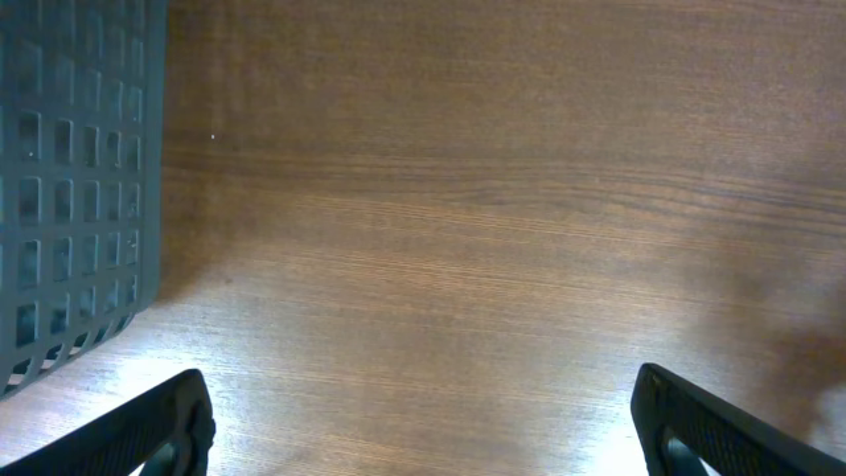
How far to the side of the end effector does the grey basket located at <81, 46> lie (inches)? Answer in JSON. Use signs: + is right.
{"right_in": -8.6}

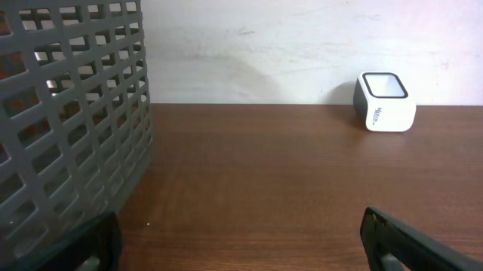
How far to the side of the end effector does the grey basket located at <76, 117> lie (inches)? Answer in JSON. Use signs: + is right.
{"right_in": -5.5}

